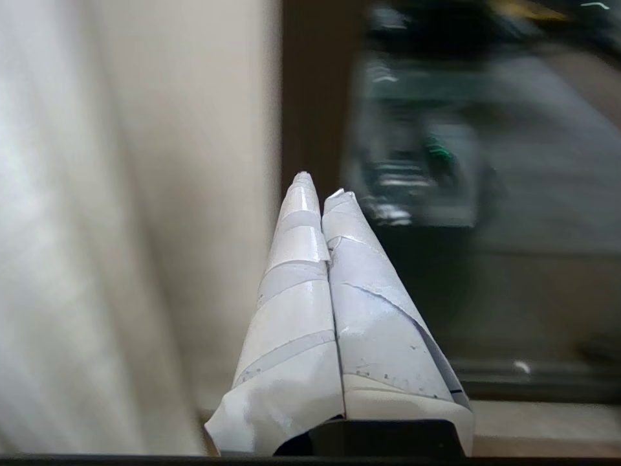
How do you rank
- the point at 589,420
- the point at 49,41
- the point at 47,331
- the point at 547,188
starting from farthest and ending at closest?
the point at 547,188 → the point at 589,420 → the point at 47,331 → the point at 49,41

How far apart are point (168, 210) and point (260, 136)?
0.162 meters

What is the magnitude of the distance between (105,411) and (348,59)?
0.557 metres

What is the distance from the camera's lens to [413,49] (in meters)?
2.108

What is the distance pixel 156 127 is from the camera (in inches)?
18.53

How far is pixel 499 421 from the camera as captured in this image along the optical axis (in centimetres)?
98.1

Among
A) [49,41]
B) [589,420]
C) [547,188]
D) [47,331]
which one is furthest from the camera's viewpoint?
[547,188]

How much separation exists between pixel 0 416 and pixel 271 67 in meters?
0.573

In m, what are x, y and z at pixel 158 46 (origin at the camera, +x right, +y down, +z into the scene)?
(-0.153, -0.188, 0.415)

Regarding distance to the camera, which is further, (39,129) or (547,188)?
(547,188)

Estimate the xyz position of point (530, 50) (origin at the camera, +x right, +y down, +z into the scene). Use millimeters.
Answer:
(1088, -906, 2151)

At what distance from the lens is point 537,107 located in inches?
80.32

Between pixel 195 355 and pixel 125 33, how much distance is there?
590 millimetres

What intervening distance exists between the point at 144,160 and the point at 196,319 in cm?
32.7

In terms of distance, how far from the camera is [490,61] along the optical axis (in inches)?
85.11

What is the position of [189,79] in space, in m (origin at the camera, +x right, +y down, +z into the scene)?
(-0.130, -0.165, 0.444)

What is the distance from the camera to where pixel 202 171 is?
52.3 cm

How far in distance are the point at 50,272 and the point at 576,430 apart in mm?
1117

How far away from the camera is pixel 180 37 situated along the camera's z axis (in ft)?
1.364

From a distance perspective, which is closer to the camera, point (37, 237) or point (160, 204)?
point (37, 237)

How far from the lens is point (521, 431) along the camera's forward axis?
38.16 inches

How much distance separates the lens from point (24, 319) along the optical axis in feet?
1.345

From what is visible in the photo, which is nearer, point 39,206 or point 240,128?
point 39,206
